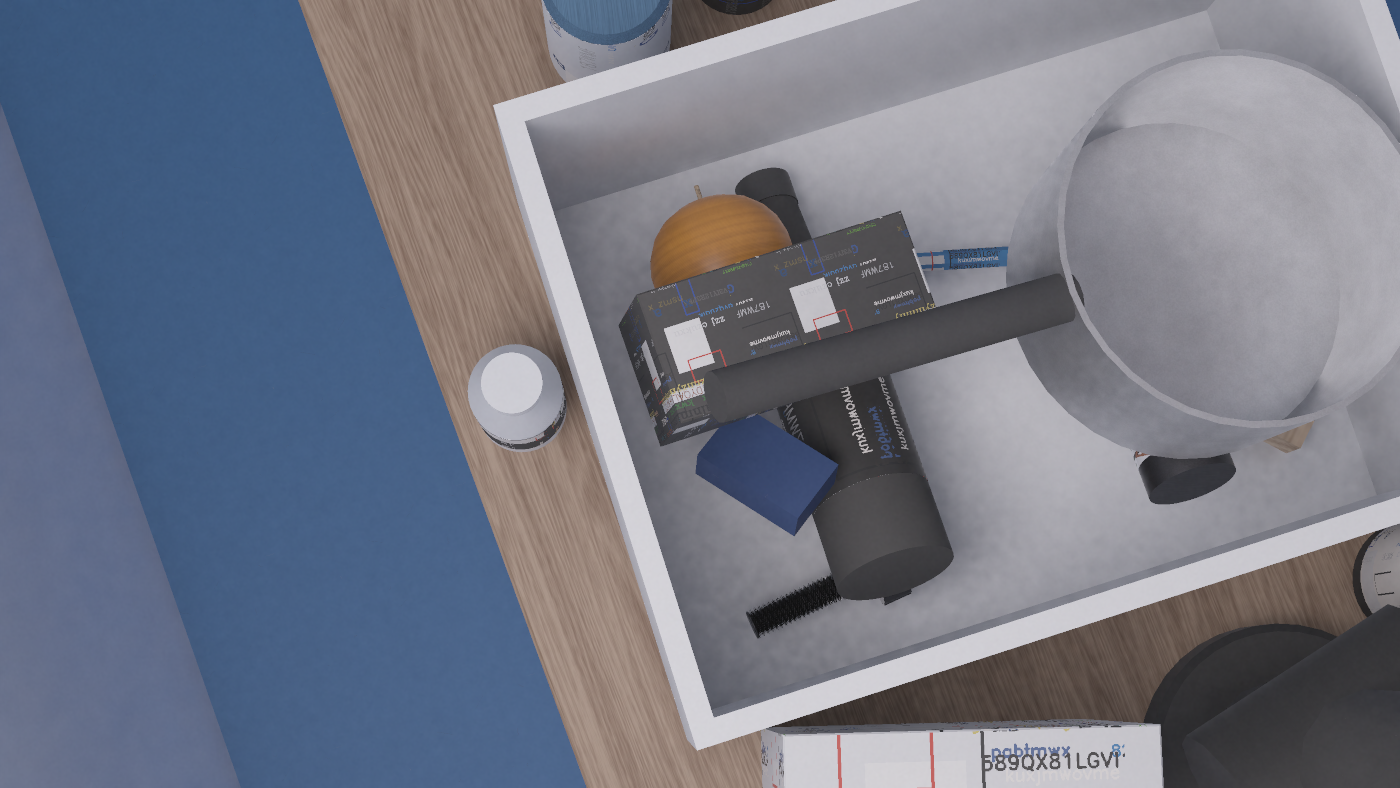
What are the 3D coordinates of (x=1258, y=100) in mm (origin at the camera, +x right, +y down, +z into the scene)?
(256, -135, 1122)

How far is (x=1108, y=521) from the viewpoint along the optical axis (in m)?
1.295

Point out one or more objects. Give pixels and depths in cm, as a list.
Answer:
- box [765,313]: 112.3 cm
- block [767,471]: 117.6 cm

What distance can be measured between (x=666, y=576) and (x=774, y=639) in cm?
22.6

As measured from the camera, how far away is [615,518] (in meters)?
1.292

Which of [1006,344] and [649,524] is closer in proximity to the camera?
[649,524]

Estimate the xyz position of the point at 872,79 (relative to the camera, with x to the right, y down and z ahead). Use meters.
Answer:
(0.087, -0.159, 1.236)

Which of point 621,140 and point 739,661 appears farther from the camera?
point 739,661

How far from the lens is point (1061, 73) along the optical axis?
132.4cm

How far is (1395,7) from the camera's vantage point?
2233 mm

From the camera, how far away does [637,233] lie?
1.308m

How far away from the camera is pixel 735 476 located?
1174mm

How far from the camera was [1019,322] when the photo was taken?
1.036 m

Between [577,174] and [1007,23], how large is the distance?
228 mm

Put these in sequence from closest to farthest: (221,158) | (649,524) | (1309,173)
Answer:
1. (649,524)
2. (1309,173)
3. (221,158)

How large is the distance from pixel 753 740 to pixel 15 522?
2.022 feet

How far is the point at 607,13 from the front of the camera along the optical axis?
1.200m

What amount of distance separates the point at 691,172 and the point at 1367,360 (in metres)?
0.389
